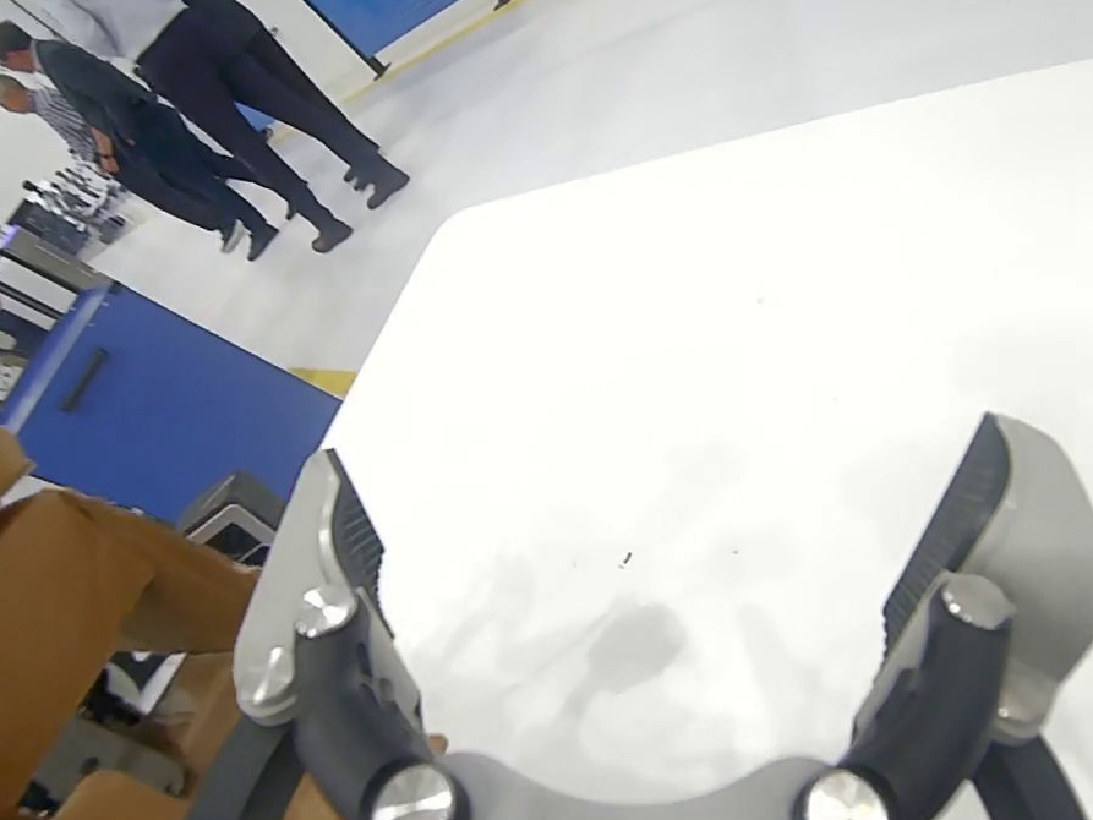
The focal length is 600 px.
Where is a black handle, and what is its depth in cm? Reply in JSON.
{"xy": [97, 361], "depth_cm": 113.9}
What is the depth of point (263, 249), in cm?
351.8
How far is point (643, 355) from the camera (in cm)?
46.9
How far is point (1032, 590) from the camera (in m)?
0.07
